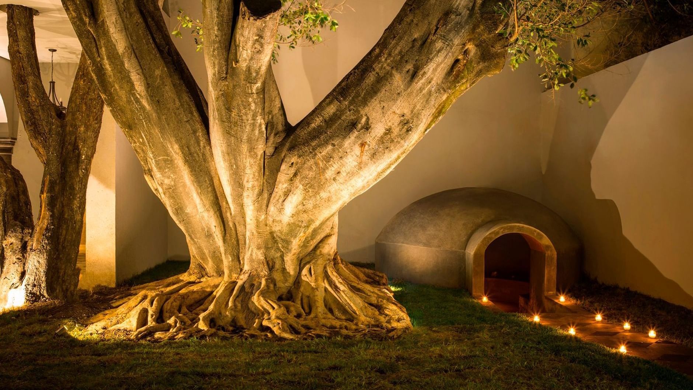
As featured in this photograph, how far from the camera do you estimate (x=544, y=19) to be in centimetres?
534

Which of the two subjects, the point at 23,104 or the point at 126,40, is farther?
the point at 23,104

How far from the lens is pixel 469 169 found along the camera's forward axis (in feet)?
34.3

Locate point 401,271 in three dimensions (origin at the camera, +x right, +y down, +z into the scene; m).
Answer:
(0.87, 1.21, 8.48)

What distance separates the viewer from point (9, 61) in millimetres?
9570

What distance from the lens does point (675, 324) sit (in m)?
6.17

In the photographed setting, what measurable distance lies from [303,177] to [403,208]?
188 inches

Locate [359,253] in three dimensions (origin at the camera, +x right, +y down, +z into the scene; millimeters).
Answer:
(262, 1144, 10398)

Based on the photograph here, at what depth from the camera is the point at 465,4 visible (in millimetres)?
4762

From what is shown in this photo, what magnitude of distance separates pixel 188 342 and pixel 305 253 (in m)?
1.67

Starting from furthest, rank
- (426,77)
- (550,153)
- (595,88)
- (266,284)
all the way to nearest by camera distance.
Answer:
(550,153)
(595,88)
(266,284)
(426,77)

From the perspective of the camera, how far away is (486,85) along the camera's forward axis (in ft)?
33.9

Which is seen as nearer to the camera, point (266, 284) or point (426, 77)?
point (426, 77)

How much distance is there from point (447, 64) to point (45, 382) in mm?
4176

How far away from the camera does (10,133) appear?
31.7 ft

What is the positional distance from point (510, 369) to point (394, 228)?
4.54 m

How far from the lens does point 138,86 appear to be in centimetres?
532

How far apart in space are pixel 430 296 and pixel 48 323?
15.3 ft

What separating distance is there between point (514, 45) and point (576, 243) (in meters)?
4.43

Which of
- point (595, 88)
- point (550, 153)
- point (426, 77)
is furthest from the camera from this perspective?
point (550, 153)

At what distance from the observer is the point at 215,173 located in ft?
19.1

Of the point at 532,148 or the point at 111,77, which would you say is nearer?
the point at 111,77

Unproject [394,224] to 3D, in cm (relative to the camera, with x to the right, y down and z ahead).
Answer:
(80, 49, 890)
